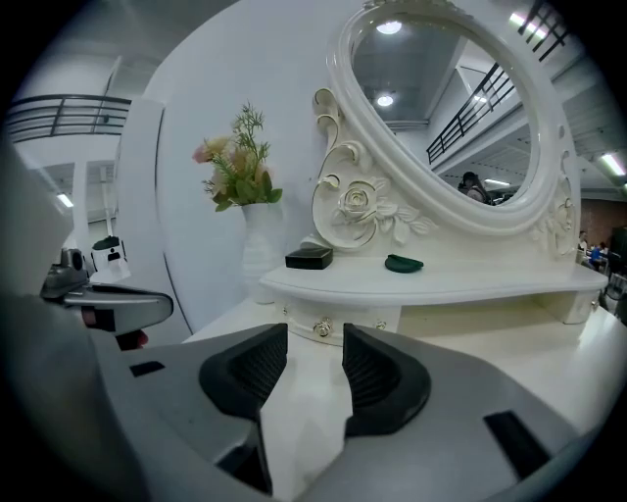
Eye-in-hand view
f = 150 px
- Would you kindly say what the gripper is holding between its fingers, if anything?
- Nothing
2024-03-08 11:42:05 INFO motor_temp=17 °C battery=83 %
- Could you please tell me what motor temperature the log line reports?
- The log line reports a motor temperature of 17 °C.
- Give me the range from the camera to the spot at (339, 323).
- 0.164 metres
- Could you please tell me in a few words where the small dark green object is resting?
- On the white shelf below the mirror
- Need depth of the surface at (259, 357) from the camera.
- 0.064 metres
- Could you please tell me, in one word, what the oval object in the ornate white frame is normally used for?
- Reflection
